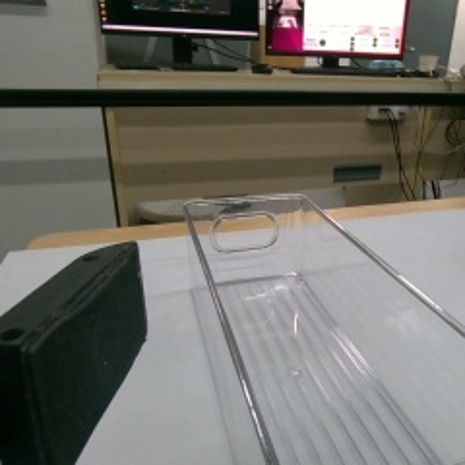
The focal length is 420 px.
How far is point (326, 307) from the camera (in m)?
0.322
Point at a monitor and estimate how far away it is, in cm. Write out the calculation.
Position in the image: (330, 30)
Edge pixels: (266, 34), (405, 34)
Size in pixels = 405 - 266 = 139 px
Physical size ≈ 59.9 cm
Depth = focal length · physical size / size in pixels = 420 · 59.9 / 139 = 181.0 cm
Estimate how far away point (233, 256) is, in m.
0.352
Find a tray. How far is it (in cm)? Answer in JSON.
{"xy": [359, 382], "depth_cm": 25.1}
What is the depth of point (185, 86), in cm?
133.3
